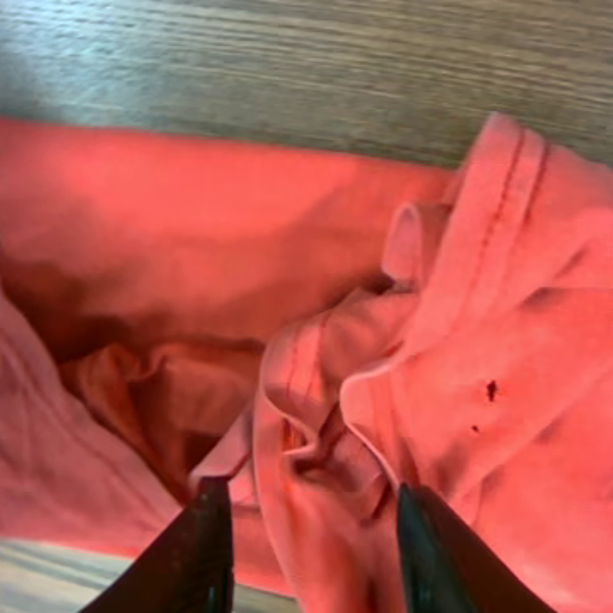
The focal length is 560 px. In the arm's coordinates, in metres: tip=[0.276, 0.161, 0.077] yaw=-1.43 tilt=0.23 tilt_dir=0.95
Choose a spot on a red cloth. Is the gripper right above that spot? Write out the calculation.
Red cloth: pixel (596, 366)
Spot straight below the gripper: (355, 408)
Error right in the image ≈ 0.054 m
Error up in the image ≈ 0.013 m
Image right, in the arm's axes = (cos(yaw), sin(yaw)) = (cos(-1.43), sin(-1.43)) = (0.140, -0.990)
Image up, in the arm's axes = (-sin(yaw), cos(yaw)) = (0.990, 0.140)
Move = error right * image right + error up * image up = 0.054 * (0.140, -0.990) + 0.013 * (0.990, 0.140) = (0.020, -0.052) m
Target = tip + move = (0.276, 0.161) + (0.020, -0.052) = (0.296, 0.109) m
Length of the move = sqrt(0.020^2 + (-0.052)^2) = 0.056 m
Lined up (within 0.02 m)? 0.056 >= 0.02, so no
